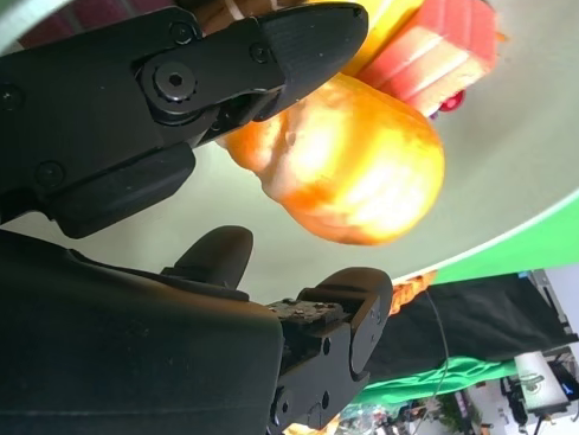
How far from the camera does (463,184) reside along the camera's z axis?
0.222m

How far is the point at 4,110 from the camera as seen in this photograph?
65mm

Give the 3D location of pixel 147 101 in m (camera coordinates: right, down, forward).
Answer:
(-0.024, -0.020, 0.076)

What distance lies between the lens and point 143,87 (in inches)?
2.96

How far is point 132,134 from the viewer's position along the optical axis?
0.242ft

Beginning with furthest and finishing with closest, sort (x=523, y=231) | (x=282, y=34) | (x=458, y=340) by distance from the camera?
(x=458, y=340) → (x=523, y=231) → (x=282, y=34)

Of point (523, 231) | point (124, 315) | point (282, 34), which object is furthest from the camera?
point (523, 231)

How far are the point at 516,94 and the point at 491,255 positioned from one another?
1.463 ft

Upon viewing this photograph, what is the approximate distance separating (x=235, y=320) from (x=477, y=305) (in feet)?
3.185

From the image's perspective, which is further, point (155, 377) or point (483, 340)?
point (483, 340)

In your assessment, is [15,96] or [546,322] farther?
[546,322]

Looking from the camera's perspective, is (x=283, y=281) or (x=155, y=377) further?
(x=283, y=281)

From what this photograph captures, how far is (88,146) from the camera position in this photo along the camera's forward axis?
7.0 centimetres

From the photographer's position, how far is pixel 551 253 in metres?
0.623

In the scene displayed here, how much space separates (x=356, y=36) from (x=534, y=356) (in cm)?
103.2

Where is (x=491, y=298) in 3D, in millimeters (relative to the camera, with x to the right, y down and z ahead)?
(417, 166, 956)

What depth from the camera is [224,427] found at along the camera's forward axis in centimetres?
7.3

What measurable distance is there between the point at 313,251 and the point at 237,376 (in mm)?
164

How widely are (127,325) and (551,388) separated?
3.498ft

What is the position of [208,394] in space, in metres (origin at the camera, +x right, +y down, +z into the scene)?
(-0.012, 0.027, 0.071)

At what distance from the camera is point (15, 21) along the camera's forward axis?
74 millimetres

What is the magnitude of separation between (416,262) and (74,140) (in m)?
0.198

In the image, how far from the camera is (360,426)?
912 mm
